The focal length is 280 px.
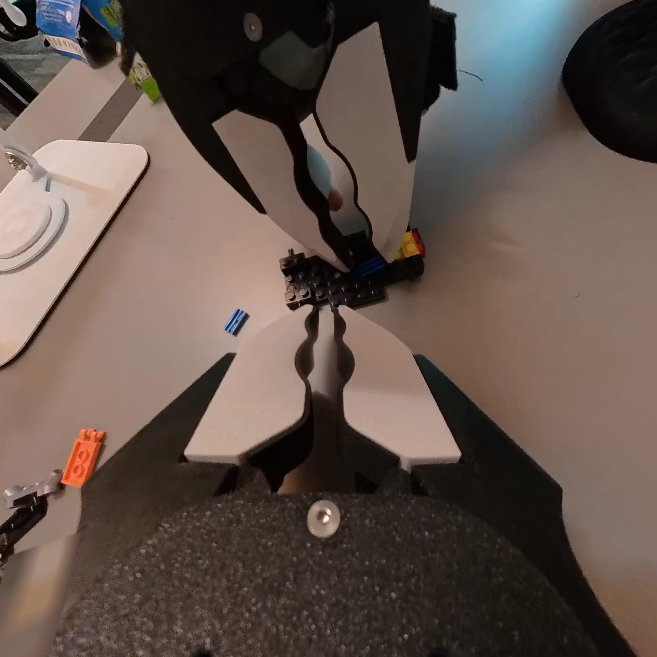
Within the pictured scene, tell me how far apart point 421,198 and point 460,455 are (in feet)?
0.536

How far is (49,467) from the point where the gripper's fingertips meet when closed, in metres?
0.194

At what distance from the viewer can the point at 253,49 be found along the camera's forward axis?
86 millimetres

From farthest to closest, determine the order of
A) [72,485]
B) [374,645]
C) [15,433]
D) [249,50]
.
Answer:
1. [15,433]
2. [72,485]
3. [249,50]
4. [374,645]

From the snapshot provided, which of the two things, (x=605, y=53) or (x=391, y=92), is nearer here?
(x=391, y=92)

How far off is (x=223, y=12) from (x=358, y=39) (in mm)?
40

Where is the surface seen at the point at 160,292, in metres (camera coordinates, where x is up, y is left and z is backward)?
(0.026, 0.121, -0.198)

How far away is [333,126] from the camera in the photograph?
101 mm

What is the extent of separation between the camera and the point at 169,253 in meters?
0.210

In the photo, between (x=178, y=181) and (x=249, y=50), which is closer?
(x=249, y=50)

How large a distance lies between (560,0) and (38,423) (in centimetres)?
48.5

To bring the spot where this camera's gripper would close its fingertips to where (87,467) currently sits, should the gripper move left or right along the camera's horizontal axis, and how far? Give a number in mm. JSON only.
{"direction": "left", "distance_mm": 136}

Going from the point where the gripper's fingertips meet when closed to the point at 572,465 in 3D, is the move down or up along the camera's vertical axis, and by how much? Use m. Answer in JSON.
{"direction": "down", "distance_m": 0.066}

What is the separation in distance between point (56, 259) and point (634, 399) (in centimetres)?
38.4

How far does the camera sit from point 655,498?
0.106m

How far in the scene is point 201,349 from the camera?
6.85 inches

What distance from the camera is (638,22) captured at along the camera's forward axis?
0.164 metres

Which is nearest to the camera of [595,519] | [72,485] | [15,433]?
[595,519]

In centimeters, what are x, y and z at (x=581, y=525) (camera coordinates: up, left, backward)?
(-7.7, -9.9, -10.8)

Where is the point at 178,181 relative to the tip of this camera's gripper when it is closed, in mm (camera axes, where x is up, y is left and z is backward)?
(118, 128, -94)

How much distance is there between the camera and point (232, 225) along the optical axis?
20.5cm

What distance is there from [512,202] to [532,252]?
3.6 centimetres

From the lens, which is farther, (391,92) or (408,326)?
(408,326)

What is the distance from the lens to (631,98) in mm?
150

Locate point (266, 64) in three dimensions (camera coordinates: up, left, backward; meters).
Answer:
(0.098, 0.023, -0.103)

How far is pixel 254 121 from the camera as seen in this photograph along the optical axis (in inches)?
4.09

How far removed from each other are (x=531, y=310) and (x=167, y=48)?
0.599 ft
